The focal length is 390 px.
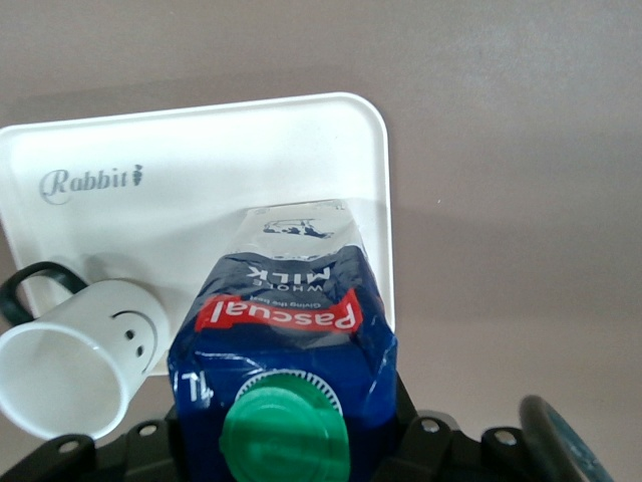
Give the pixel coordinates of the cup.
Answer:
[75, 367]

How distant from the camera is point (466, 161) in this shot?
0.296 metres

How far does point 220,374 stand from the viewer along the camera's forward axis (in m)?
0.111

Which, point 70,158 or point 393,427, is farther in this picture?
point 70,158

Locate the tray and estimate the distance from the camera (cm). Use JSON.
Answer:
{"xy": [200, 170], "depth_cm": 29.7}

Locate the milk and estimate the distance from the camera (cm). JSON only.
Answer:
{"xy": [285, 322], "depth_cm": 12.6}

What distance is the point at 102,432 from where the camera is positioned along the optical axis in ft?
0.871

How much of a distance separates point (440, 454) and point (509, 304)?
0.264 metres

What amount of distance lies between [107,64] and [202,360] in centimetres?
26.6

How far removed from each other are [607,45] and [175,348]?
0.333 metres

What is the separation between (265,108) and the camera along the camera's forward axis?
0.930 feet

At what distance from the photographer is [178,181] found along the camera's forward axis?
0.300 meters

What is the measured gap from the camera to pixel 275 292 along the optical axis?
14.7 centimetres

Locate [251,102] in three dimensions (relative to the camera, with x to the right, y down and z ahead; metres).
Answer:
(-0.053, -0.102, 0.283)

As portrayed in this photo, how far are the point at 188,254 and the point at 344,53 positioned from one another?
0.645 ft

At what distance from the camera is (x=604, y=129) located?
0.937ft

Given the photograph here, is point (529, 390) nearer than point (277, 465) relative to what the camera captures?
No

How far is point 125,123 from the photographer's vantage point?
289 millimetres

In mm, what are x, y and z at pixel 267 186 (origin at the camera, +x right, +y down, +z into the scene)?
(-43, -43, 300)

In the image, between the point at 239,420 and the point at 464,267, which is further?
the point at 464,267
